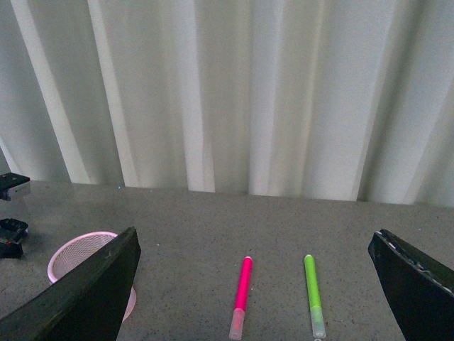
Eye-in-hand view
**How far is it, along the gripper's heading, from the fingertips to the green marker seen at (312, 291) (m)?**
0.191 meters along the approach axis.

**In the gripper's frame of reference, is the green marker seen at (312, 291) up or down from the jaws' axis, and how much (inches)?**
It's 11.1 inches down.

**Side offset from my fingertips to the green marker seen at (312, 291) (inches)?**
I'd say 4.5 inches to the right.

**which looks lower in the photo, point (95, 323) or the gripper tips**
In the photo, point (95, 323) appears lower than the gripper tips.

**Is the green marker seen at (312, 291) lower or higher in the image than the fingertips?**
The green marker seen at (312, 291) is lower in the image.

